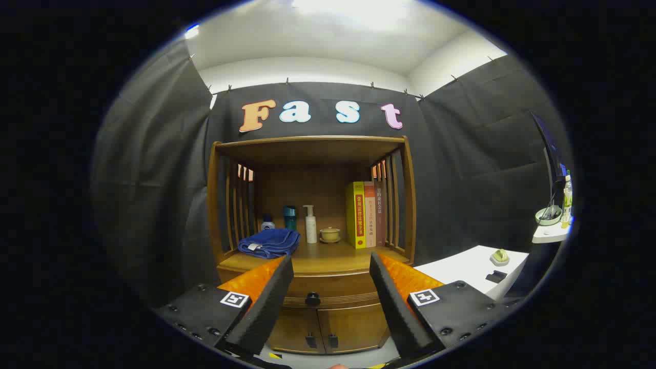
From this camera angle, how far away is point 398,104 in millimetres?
1667

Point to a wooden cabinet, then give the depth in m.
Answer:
(311,246), 0.688 m

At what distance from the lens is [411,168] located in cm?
46.9

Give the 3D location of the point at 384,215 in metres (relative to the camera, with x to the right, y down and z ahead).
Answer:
(0.214, 0.114, 0.661)

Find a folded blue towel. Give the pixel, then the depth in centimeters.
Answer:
(269, 242), 56.0 centimeters

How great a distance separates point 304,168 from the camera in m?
0.836

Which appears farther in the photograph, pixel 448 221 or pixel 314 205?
pixel 448 221

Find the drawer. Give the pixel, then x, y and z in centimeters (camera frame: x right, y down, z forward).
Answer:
(333,292), at (0.2, 31.5, 37.9)

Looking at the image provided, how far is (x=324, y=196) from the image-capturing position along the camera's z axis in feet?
2.799

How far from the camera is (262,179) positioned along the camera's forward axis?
0.821 m

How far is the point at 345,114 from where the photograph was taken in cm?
147.8

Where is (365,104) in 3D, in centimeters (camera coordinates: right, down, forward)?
(34.9, -106.3, 155.9)

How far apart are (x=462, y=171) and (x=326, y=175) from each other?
4.526 ft

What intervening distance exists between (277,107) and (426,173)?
1630 millimetres

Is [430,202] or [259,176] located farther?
[430,202]

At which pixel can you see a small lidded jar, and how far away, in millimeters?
[329,235], 738 millimeters

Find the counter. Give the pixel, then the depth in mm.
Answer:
(328,261), 504 mm

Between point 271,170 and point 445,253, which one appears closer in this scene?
point 271,170

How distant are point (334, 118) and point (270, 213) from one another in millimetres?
1168

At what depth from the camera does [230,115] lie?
1.274 meters

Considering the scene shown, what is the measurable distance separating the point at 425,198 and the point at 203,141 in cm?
212.8

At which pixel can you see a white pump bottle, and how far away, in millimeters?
(310, 225), 775 millimeters

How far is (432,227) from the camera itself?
4.464ft
